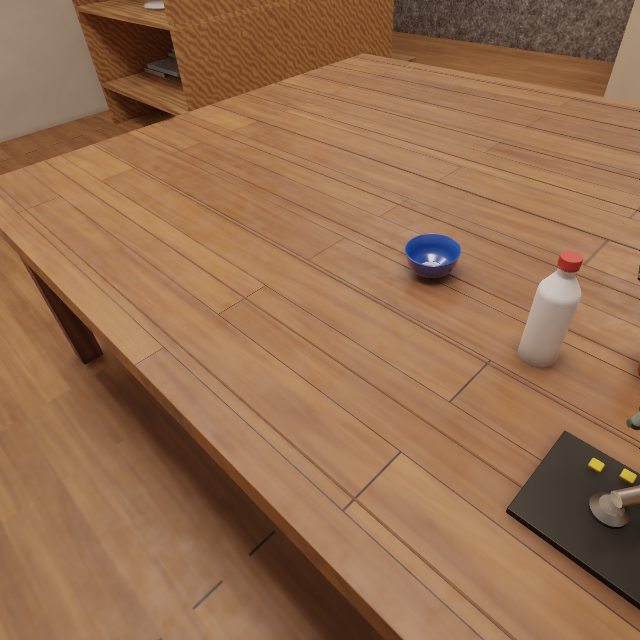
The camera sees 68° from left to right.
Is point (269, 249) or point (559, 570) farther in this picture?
point (269, 249)

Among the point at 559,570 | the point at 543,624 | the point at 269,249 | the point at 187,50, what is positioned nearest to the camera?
the point at 543,624

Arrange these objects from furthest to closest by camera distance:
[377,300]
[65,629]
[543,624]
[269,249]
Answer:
[65,629] → [269,249] → [377,300] → [543,624]

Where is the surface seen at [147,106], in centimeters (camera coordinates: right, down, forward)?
(-144.2, -178.5, 399.2)

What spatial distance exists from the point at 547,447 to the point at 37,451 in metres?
1.561

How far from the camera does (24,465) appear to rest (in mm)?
1534

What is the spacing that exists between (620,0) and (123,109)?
14.138 feet

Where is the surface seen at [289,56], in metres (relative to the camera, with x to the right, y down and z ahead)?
(-0.209, -1.803, 3.268)

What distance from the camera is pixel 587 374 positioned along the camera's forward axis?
76.4 cm

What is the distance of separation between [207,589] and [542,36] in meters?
5.466

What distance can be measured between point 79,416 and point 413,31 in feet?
18.832

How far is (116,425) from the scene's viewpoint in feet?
5.354

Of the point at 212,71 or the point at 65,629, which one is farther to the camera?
the point at 212,71

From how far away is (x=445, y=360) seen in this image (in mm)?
803

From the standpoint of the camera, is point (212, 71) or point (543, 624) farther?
point (212, 71)

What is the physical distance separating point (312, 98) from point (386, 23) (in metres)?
2.482

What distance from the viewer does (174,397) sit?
2.547ft

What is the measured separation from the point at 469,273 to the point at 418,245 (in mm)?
119

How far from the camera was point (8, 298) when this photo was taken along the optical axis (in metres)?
2.204

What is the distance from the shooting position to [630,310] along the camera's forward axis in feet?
2.849

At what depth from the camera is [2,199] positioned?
4.428ft

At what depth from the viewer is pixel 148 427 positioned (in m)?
1.618

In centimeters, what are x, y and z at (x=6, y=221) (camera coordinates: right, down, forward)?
(-82.2, -25.8, 125.2)
